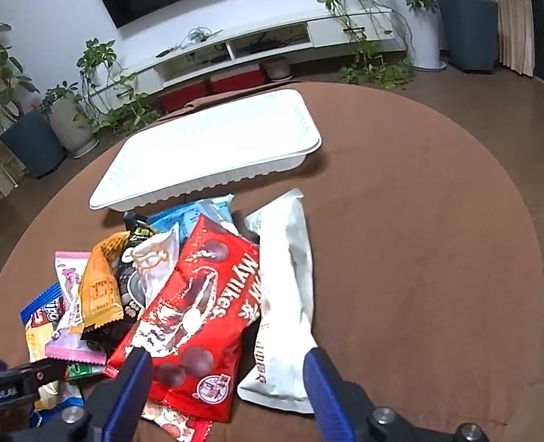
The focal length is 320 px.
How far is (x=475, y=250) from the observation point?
0.724 feet

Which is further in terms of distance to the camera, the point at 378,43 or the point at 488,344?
the point at 378,43

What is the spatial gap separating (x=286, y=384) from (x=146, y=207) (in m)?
0.29

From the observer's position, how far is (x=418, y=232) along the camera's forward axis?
251 millimetres

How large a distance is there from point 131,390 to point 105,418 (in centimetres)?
1.7

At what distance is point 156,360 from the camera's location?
14.5 cm

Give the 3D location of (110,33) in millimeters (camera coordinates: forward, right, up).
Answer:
(1773, -1066, 1405)

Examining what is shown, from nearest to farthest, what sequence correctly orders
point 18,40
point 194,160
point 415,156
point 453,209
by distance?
1. point 453,209
2. point 415,156
3. point 194,160
4. point 18,40

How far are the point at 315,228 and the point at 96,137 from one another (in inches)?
92.26

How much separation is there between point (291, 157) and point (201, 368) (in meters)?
0.23

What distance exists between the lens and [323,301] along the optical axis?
22.0 centimetres

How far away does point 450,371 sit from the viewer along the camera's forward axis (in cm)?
15.8

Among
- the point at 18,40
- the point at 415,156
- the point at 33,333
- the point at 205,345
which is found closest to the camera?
the point at 205,345

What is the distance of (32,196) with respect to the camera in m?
1.90

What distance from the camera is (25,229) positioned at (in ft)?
5.21

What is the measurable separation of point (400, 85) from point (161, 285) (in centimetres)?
198.9

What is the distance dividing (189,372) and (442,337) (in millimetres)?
160

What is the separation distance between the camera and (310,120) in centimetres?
35.8

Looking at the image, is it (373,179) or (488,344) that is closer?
(488,344)

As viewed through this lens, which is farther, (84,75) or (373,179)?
(84,75)

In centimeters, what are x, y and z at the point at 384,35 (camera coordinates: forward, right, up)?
(172.0, 76.4, 122.2)

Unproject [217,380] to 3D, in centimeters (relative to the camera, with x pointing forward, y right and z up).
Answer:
(15.2, -2.8, -8.5)

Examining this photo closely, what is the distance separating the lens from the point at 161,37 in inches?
74.23
